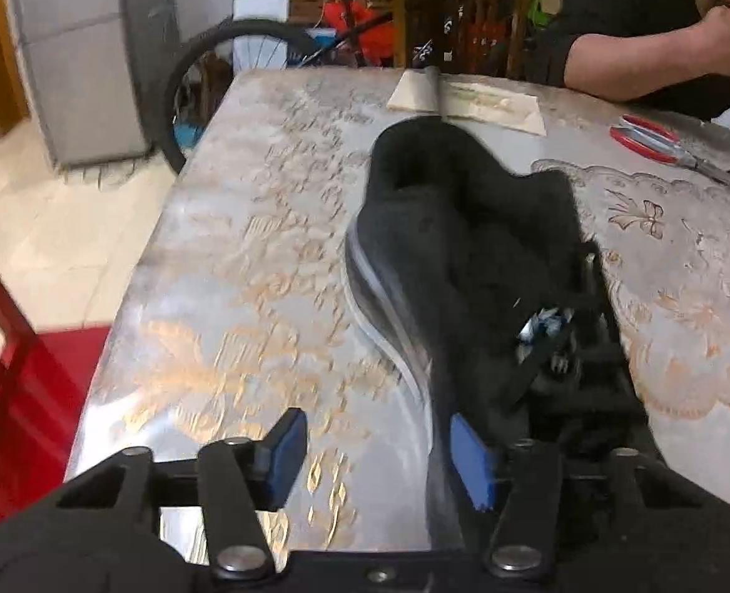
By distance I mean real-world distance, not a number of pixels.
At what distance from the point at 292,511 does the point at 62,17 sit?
2002 mm

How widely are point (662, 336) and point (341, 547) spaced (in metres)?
0.248

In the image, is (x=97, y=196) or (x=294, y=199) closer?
(x=294, y=199)

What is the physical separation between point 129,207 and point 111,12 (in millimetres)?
796

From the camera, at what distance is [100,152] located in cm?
177.7

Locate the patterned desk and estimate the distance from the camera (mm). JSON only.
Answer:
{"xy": [244, 271], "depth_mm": 286}

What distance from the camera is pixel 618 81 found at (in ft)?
1.768

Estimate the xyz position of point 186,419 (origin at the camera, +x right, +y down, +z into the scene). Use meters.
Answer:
(-0.089, 0.060, 0.214)

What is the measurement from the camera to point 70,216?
57.57 inches

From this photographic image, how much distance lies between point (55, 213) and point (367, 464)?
177.9 centimetres

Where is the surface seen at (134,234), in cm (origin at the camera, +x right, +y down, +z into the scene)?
(-76.7, -20.8, 140.5)

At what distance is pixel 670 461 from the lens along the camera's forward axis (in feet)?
0.682

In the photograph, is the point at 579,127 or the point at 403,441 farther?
the point at 579,127

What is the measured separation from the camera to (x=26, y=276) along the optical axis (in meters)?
1.249

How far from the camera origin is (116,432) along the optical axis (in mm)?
203

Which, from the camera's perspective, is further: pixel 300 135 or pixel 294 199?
pixel 300 135

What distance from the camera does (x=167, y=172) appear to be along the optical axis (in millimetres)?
1635

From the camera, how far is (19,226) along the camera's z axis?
1414mm

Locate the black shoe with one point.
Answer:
(463, 258)
